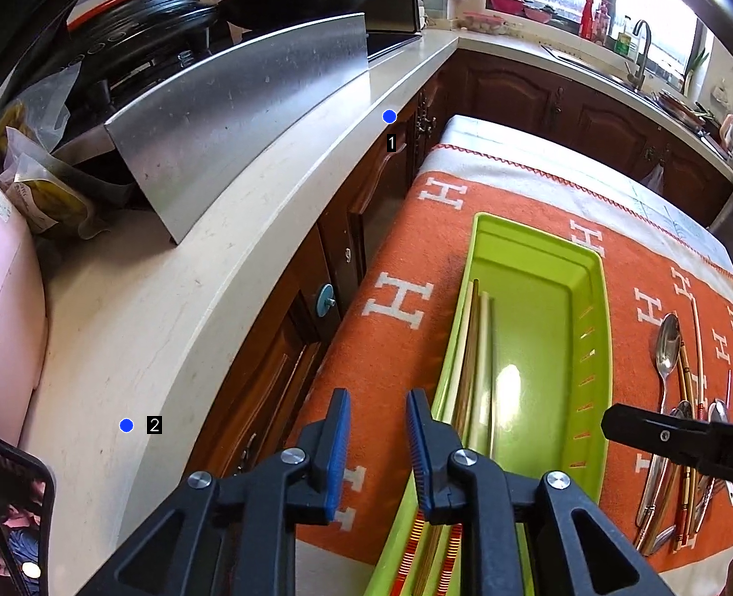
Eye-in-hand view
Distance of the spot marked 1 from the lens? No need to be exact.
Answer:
approx. 0.29 m
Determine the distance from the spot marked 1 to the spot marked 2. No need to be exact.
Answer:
approx. 0.35 m
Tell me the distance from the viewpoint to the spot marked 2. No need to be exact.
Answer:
approx. 0.10 m
